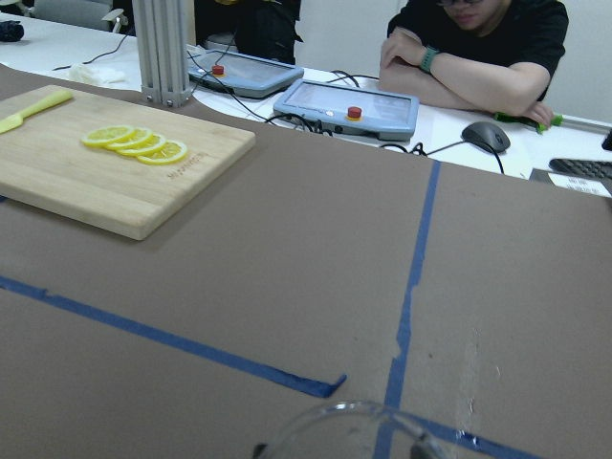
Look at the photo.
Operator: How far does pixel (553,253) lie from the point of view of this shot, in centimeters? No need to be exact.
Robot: 44 centimeters
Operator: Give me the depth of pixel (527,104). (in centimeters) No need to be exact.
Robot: 102 centimeters
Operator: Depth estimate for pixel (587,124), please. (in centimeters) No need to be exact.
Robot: 109 centimeters
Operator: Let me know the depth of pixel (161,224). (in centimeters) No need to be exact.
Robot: 41 centimeters
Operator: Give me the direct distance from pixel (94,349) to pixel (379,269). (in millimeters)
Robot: 234 millimeters
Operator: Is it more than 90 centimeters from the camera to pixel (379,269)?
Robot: No
